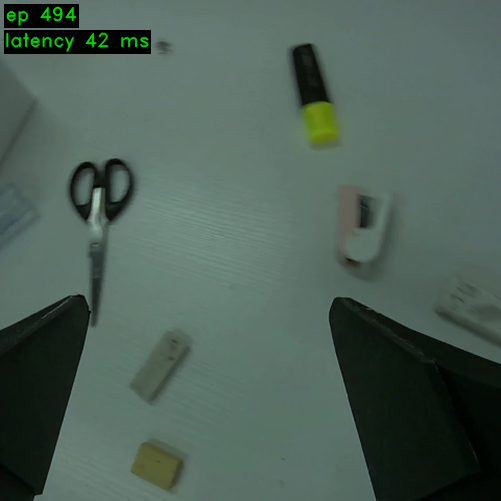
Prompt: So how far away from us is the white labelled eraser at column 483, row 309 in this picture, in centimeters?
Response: ~29.1 cm

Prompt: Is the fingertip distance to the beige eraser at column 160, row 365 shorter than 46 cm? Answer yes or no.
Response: Yes

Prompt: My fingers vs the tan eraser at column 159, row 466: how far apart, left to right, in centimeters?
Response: Left: 3.5 cm

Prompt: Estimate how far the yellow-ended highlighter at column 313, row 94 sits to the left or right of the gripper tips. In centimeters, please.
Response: Right: 9.5 cm

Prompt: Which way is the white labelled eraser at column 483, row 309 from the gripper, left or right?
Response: Right

